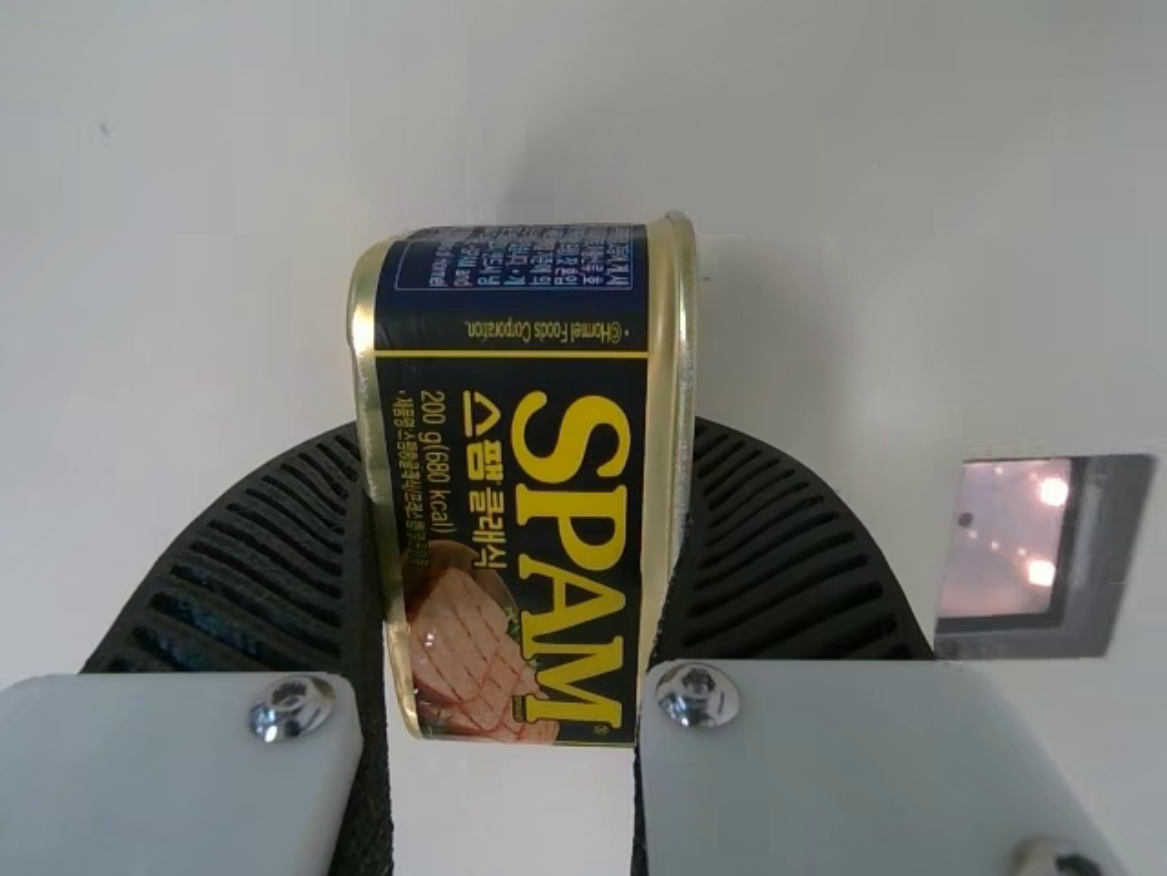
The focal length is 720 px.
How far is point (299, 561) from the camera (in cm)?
8.9
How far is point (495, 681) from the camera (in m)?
0.110
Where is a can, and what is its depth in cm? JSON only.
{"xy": [524, 351], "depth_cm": 9.2}
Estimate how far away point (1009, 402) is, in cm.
18.9
